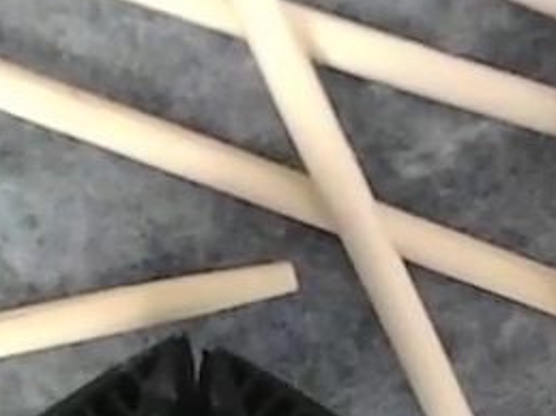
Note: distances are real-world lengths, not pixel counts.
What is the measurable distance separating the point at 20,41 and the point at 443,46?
0.178 ft

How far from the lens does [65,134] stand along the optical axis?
125 millimetres

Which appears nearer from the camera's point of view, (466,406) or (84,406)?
(84,406)

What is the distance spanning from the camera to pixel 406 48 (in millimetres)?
125

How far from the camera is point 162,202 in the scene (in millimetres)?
129

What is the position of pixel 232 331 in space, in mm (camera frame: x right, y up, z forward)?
(-6, -17, 135)

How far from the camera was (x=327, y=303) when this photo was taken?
0.444ft

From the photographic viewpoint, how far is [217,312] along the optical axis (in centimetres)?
13.4

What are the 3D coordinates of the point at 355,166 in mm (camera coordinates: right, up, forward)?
(10, 5, 127)

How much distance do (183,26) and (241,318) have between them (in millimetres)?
41

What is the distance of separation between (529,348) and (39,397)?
0.228 feet

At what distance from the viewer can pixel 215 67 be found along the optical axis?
0.409 feet

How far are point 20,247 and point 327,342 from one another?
44 millimetres

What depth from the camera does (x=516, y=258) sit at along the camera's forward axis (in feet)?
0.445

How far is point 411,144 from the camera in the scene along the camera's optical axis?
131 millimetres

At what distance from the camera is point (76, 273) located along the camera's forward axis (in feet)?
0.425

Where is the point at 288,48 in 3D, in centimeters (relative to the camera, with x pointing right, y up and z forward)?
(0.1, 2.0, 12.2)

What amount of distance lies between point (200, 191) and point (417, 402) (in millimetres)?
44
